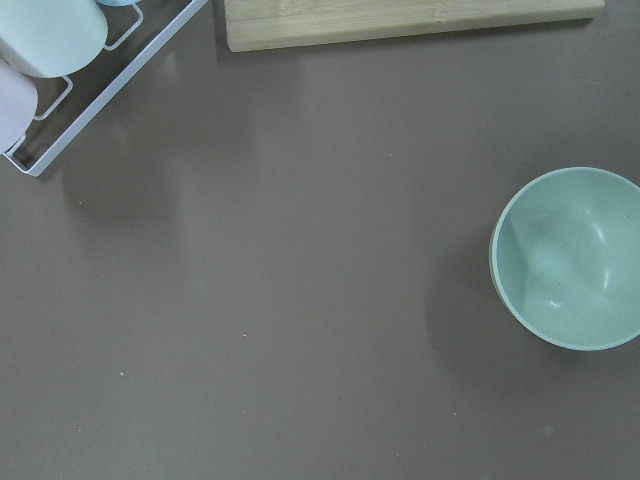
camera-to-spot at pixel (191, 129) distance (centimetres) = 41.3
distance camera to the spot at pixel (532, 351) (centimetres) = 39.4
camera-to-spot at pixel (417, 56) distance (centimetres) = 41.5
